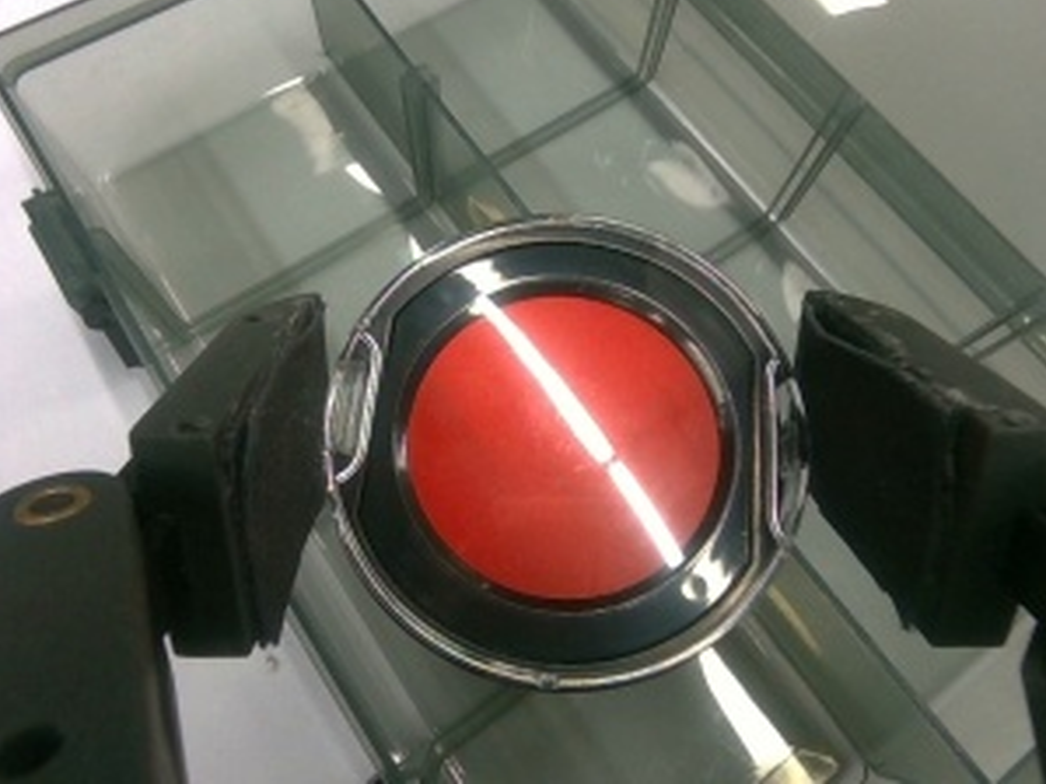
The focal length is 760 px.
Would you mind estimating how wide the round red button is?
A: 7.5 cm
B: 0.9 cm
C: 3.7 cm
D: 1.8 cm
C
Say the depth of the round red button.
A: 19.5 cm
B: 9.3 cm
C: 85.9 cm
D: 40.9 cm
B
